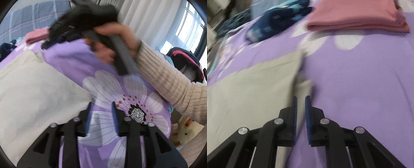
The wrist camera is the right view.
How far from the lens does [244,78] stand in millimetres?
261

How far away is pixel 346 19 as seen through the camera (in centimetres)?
16.3

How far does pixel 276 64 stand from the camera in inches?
8.65

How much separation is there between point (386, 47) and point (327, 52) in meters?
0.09

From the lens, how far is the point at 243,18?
0.87 meters

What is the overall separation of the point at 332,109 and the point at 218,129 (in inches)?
11.43

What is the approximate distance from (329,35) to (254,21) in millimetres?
671

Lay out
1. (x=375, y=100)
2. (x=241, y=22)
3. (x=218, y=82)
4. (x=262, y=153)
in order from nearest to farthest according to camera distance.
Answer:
(x=262, y=153) → (x=375, y=100) → (x=218, y=82) → (x=241, y=22)

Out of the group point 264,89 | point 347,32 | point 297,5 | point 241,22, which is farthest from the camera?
point 241,22

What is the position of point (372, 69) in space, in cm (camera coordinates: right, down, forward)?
(7.8, -1.6, 12.8)

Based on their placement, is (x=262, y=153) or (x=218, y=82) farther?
(x=218, y=82)

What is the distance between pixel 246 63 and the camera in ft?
0.99

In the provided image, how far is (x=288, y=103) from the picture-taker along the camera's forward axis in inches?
6.08

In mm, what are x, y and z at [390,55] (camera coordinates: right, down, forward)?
(108, -34, 123)

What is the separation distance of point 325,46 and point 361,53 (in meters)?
0.06

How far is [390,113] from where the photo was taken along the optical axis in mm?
95

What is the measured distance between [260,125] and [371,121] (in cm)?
15.4

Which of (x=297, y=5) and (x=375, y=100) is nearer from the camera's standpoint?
(x=375, y=100)

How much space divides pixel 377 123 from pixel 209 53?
126.8 centimetres

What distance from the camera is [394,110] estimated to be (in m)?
0.09

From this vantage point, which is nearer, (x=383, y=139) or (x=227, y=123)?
(x=383, y=139)

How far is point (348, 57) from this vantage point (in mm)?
151

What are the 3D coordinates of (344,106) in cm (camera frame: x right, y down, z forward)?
(3.8, 2.6, 12.4)
